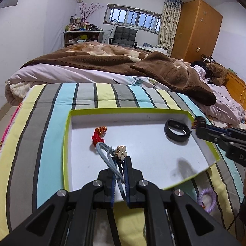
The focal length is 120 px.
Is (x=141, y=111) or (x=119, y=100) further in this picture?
(x=119, y=100)

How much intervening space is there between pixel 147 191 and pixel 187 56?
2185mm

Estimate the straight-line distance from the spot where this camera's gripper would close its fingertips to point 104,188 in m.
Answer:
0.059

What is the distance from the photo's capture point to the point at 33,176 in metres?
0.118

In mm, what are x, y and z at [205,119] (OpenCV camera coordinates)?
(283, -18, 324)

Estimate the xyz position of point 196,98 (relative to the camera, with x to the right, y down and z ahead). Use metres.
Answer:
(0.402, -0.139, 0.538)

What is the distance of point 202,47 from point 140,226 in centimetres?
237.1

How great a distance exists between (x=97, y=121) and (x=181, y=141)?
0.182 metres

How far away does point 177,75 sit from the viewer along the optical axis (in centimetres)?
57.2

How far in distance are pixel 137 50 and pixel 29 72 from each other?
1185 mm

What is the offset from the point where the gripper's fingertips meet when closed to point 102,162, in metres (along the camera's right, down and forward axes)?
(-0.025, 0.015, 0.035)

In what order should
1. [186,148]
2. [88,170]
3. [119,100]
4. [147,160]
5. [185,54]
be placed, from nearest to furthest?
[88,170] → [147,160] → [186,148] → [119,100] → [185,54]

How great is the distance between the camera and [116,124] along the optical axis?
22.4cm

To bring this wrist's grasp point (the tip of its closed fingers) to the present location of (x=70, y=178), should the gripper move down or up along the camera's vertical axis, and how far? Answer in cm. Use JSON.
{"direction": "down", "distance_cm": 2.9}

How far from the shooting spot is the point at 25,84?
0.381m

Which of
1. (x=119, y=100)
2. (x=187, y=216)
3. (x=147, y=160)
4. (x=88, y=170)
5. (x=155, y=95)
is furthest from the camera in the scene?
(x=155, y=95)

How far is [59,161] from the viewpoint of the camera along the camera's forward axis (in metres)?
0.149

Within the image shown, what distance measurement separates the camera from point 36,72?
15.27 inches

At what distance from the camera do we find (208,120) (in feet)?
1.051

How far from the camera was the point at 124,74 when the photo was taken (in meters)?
0.572

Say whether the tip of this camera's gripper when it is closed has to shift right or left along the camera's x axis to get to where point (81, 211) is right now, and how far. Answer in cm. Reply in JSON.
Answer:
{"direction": "left", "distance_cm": 1.7}

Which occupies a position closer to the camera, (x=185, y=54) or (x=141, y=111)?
(x=141, y=111)

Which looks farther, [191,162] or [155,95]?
[155,95]

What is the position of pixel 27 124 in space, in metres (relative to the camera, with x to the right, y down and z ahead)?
(-0.192, 0.000, 0.178)

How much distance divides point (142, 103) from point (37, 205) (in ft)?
1.027

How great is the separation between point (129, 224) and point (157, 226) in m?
0.107

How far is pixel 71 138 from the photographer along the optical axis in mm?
180
